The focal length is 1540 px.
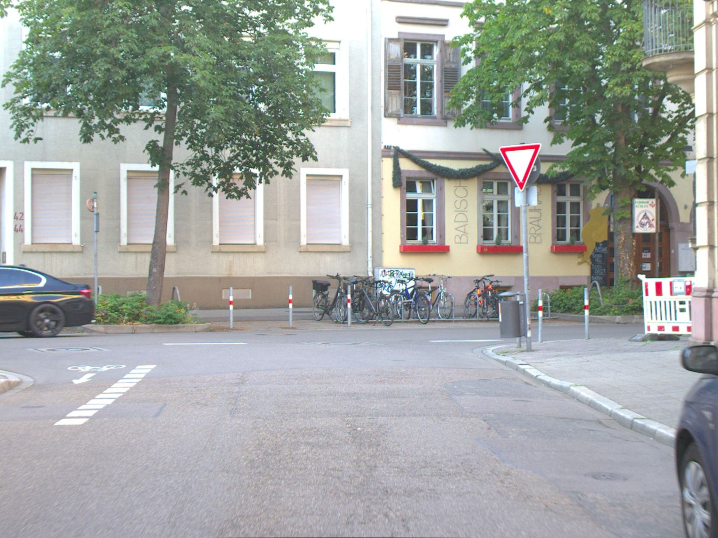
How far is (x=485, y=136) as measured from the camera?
4408 cm

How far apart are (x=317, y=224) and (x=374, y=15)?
6.06 m

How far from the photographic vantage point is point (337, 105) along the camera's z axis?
115 ft

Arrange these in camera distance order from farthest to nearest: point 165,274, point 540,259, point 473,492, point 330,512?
1. point 540,259
2. point 165,274
3. point 473,492
4. point 330,512

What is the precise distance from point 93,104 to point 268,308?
1041 centimetres

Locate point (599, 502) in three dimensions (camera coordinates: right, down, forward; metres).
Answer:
(1.53, 1.47, 9.79)

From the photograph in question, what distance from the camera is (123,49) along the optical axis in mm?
31065

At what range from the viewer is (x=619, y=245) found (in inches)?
1801

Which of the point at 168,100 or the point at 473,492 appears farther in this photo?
the point at 168,100

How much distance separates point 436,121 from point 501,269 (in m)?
4.66

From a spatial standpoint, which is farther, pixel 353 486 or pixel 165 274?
pixel 165 274

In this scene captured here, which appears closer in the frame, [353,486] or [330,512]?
[330,512]

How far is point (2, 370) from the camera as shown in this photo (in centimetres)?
2119

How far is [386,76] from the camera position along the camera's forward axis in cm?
4272

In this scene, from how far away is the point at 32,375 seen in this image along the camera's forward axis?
20.5 m

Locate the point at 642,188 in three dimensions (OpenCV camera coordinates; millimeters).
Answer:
(7210, -2021, 39190)

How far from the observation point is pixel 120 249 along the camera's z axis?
39.7 metres

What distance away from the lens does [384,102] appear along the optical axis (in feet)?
140

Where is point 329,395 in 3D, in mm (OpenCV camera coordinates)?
(-328, 1381, 16845)

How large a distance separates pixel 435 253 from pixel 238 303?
606cm

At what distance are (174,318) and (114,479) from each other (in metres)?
23.0

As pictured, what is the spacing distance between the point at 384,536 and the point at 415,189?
35185 millimetres

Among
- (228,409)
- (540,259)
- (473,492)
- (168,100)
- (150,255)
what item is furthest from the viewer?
(540,259)
